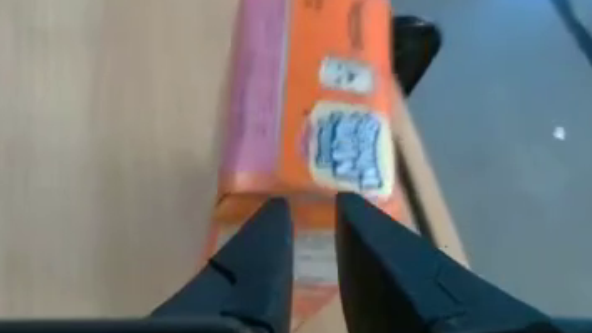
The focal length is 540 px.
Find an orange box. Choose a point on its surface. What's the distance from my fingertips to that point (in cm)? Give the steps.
Where the fingertips would meet: at (318, 213), depth ~ 10.9 cm
Orange box: at (308, 151), depth ~ 12.5 cm
Ahead = object depth - fingertip depth = 12.5 - 10.9 = 1.6 cm
Right of the fingertips ~ -0.1 cm
Down from the fingertips ~ -1.2 cm
Distance = sqrt(ahead**2 + right**2 + down**2) = sqrt(1.6**2 + (-0.1)**2 + (-1.2)**2) = 2.0 cm
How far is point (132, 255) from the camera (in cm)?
22.3
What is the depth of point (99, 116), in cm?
25.3
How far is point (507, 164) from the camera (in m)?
1.449
